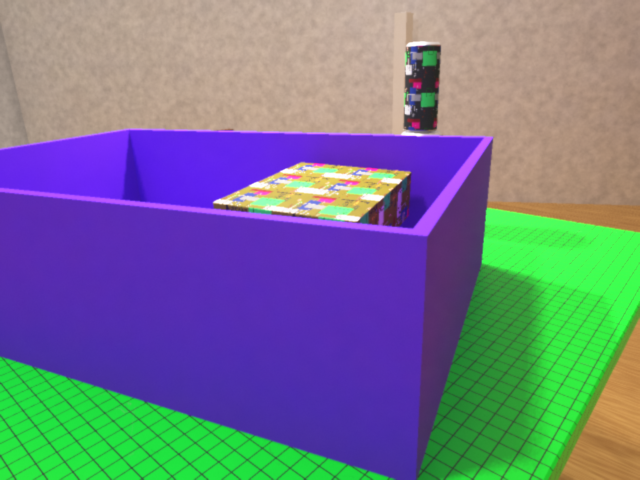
Range to the can at <422, 87>? Reply in plain English. I'd say 723 mm.
Any idea how far the point at <599, 417> is from the can at <422, 87>? Reply in plain English. The distance is about 1301 mm.
Find the depth of the point at <357, 302>. Reply in plain English. Looks like 279 mm.
Distance of the point at <34, 106> from the lens? Reply in plain English. About 4552 mm from the camera.
What's the z-distance of the point at <118, 193> from the camera? Reply in plain English. About 806 mm from the camera.
